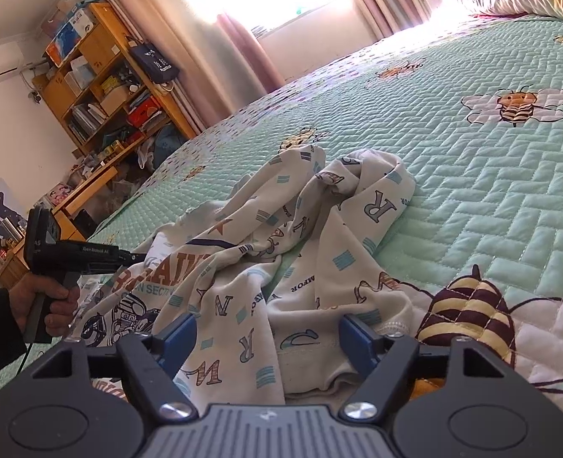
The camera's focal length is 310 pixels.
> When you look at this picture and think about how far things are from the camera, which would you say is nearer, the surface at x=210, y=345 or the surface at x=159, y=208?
The surface at x=210, y=345.
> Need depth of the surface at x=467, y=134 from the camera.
24.9 cm or so.
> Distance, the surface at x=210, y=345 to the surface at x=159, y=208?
I get 58.0 cm.
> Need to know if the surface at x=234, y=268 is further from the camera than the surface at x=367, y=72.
no
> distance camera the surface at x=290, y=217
I'd estimate 27.8 cm.
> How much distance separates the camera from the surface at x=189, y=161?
Maybe 105.0 cm.
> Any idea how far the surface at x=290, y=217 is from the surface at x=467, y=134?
That's roughly 18.8 cm.
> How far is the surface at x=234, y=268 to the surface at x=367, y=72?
My estimate is 69.8 cm.
